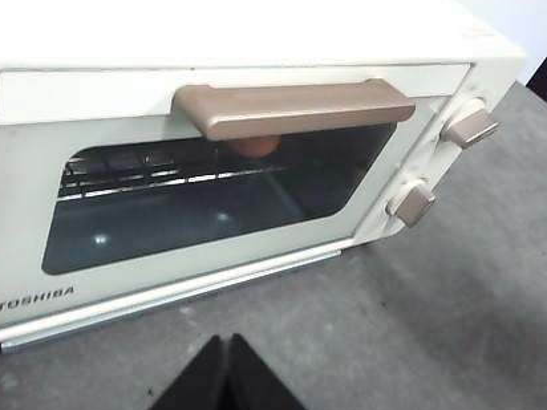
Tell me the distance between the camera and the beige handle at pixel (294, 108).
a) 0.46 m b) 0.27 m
b)
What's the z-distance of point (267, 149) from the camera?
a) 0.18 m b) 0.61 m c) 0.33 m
c)
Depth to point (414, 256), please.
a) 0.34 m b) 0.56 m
b)
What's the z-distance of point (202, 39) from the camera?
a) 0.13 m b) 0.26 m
b)
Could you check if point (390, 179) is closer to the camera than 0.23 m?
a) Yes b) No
b)
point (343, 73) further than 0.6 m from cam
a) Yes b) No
b)
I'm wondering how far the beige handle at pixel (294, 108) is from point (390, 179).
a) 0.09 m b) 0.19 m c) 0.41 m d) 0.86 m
b)
